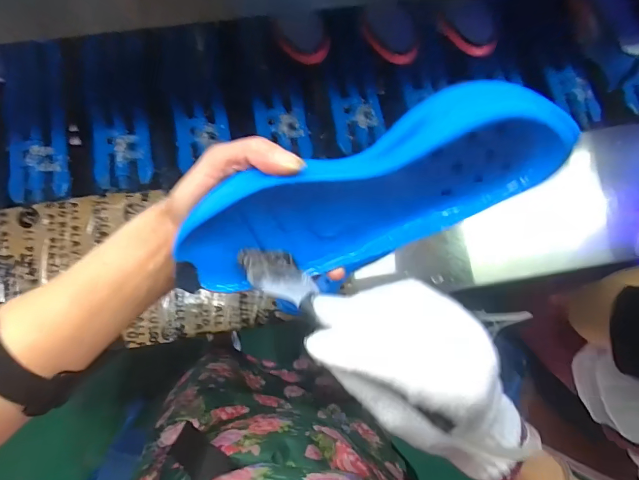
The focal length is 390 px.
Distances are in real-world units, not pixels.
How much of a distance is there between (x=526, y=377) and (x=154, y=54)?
3.341 feet

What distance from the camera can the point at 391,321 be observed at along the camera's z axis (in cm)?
23.6

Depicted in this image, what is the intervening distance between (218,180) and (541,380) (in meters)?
0.90

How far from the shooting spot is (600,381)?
62.1 centimetres

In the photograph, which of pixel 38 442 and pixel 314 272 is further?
pixel 38 442

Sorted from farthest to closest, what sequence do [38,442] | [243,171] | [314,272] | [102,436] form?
[102,436] → [38,442] → [314,272] → [243,171]

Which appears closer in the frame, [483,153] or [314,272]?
[483,153]

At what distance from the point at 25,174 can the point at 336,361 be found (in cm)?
67.4

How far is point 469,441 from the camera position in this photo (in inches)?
8.64

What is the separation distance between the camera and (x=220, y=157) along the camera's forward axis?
23.7 cm

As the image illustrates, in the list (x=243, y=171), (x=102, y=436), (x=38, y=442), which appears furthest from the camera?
(x=102, y=436)

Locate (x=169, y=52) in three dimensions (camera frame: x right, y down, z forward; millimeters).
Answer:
(-261, -325, 672)

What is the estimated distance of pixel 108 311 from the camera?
0.849 ft

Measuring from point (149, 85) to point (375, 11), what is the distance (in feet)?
1.34

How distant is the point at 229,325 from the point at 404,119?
45.0 cm

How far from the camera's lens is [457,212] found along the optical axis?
26.0 centimetres

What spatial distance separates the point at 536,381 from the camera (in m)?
0.87

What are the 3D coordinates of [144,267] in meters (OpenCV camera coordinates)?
(-0.118, 0.018, 0.261)

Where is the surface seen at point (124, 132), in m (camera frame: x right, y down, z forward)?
(-0.333, -0.184, 0.662)

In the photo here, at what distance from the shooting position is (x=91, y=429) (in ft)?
3.52

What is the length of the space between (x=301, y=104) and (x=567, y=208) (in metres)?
1.20

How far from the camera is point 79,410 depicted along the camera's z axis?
1.03 metres

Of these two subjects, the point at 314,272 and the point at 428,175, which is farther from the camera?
the point at 314,272
